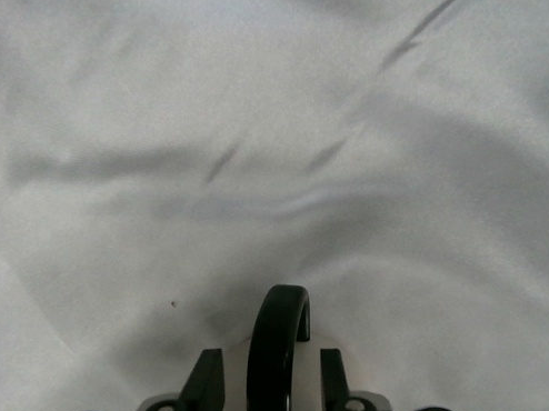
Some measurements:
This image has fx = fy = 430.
[request] how far left or right do the fingers have to go to be in line with the cloth at pixel column 187, row 129
(A) left by 0.041 m
(B) right by 0.041 m
[reply] A
[request] How far to go forward till I'm level with the cloth at pixel column 187, row 129?
(A) 0.032 m
(B) 0.050 m
[reply] B
[request] As viewed from the wrist camera, by how much is the cloth at pixel column 187, row 129 above or below the gripper's line?
(A) up by 0.094 m
(B) down by 0.094 m
[reply] A
